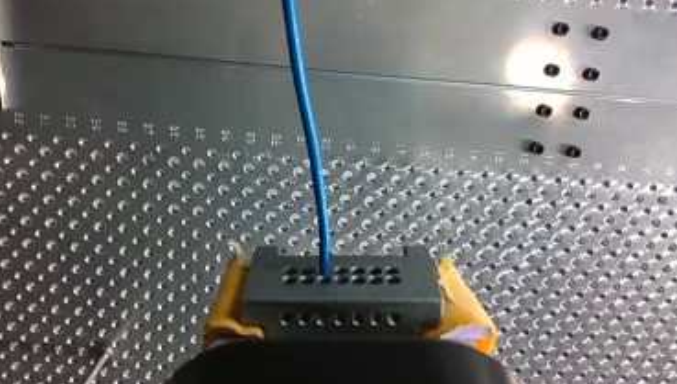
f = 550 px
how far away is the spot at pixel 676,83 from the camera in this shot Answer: approximately 43.1 cm
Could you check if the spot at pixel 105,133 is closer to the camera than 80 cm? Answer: yes
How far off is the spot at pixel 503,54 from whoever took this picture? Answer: approximately 42.2 cm
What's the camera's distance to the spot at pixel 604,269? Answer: approximately 47.6 cm
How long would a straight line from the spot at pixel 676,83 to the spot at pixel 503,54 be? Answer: approximately 13.7 cm
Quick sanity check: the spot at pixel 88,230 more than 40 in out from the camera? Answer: no
